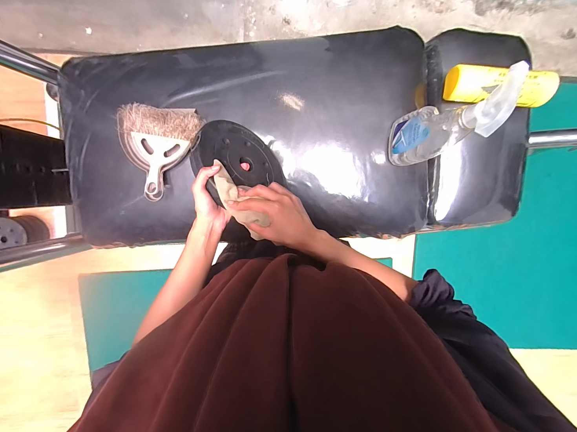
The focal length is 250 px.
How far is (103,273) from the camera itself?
49.27 inches

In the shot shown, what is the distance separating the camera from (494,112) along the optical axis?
12.25 inches

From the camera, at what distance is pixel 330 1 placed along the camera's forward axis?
3.307 feet

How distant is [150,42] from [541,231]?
1.874 m

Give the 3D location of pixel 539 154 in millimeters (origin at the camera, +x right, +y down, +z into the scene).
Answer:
(1021, -249, 1007)

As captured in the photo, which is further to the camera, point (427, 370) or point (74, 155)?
point (74, 155)

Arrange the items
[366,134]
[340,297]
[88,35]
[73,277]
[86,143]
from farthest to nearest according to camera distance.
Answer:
[73,277] → [88,35] → [86,143] → [366,134] → [340,297]

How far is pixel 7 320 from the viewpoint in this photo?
1.253m

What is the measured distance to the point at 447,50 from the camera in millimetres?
537

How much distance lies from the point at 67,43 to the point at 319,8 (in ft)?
3.606

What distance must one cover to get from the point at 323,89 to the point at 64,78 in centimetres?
60.4

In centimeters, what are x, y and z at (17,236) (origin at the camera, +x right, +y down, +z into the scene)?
(-120.5, 9.3, 110.5)

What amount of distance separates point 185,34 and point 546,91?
4.075 feet

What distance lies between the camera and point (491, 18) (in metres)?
1.015

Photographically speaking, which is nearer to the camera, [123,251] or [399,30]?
[399,30]

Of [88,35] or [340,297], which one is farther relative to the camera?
[88,35]

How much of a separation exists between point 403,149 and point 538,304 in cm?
129.7

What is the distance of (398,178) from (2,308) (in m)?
1.885

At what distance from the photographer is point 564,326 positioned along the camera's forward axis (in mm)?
1020

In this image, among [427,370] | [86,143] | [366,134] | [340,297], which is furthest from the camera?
[86,143]

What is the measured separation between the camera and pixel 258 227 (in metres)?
0.376

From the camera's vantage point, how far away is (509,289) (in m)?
1.251

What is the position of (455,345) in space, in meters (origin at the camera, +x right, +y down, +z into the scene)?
(0.152, 0.118, 0.226)
